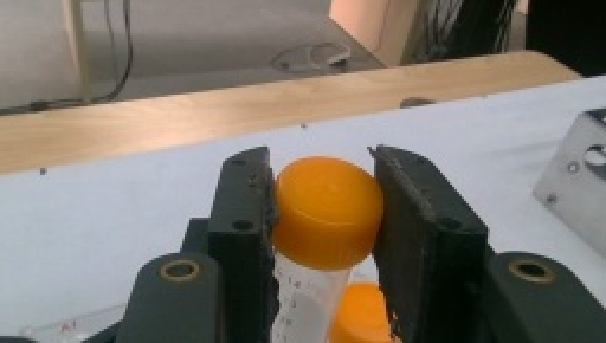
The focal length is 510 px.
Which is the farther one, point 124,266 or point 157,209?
point 157,209

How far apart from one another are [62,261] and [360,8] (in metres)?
2.01

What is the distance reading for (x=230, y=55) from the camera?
6.460 ft

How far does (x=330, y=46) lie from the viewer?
216.5 cm

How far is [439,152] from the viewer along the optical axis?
422 millimetres

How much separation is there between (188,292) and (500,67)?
618 millimetres

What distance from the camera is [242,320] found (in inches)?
3.18

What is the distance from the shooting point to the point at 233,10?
232.2 cm

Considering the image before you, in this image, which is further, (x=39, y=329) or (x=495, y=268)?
(x=39, y=329)

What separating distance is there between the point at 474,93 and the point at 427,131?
138 millimetres

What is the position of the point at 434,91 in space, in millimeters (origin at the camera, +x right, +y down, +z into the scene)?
(135, -83, 543)

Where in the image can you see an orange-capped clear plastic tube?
(325, 218)

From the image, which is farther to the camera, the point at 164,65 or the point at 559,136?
the point at 164,65

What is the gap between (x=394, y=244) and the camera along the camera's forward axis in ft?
0.32

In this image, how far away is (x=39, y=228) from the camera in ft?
0.96

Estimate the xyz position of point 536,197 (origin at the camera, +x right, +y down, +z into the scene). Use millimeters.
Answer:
(173, 20, 395)

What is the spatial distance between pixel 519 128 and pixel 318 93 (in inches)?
7.32

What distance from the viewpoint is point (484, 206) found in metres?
0.38
